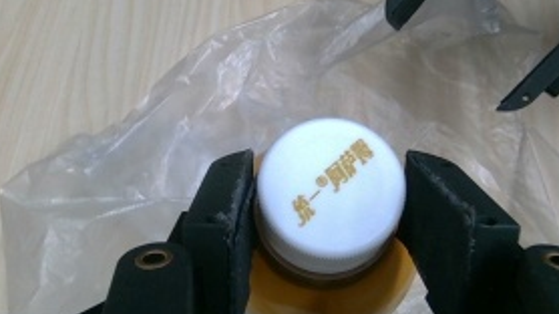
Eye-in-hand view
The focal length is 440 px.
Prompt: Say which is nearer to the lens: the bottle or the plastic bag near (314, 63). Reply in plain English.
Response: It's the bottle.

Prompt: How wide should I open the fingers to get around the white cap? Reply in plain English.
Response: 1.2 in or so.

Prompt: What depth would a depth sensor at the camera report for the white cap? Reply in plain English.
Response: Roughly 3.5 in.

